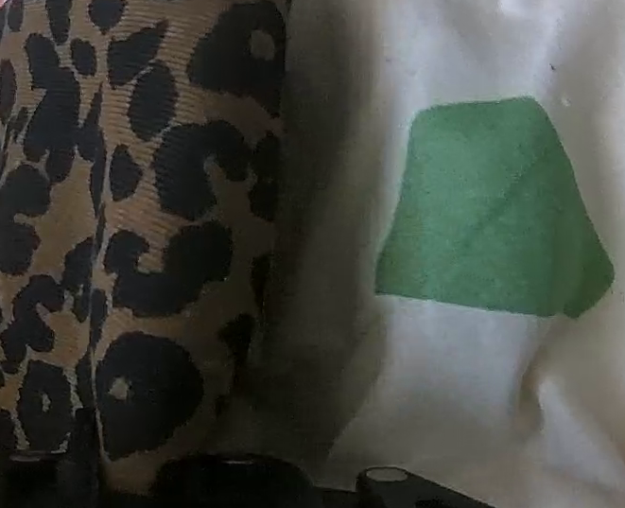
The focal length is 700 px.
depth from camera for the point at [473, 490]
126 mm.
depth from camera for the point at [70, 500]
83 mm.
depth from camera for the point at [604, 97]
123 mm.
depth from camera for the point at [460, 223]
133 mm.
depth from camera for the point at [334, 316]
146 mm.
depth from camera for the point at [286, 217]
157 mm.
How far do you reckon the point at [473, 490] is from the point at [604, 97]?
77 mm.
